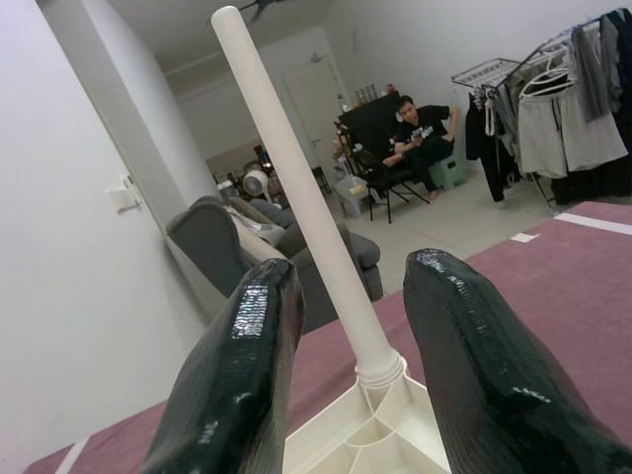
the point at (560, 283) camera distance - 0.518 m.
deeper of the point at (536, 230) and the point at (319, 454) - The point at (536, 230).
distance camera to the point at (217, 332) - 0.067 m.
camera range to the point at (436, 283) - 0.079 m.
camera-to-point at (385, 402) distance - 0.353 m.
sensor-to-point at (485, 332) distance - 0.065 m.
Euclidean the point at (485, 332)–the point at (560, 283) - 0.536 m.
